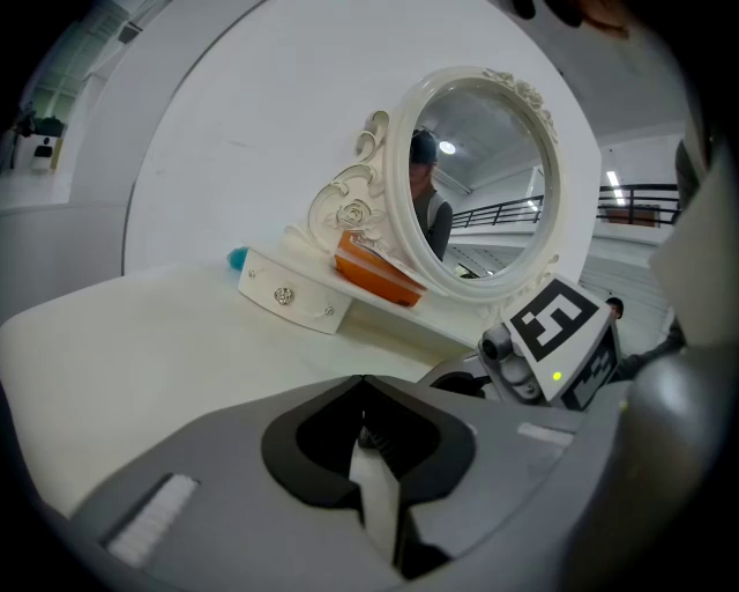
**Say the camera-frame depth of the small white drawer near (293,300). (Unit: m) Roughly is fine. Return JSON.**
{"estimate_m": 0.23}

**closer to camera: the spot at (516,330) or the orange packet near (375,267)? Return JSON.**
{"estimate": "spot at (516,330)"}

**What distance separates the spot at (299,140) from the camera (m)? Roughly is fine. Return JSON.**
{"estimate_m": 0.27}

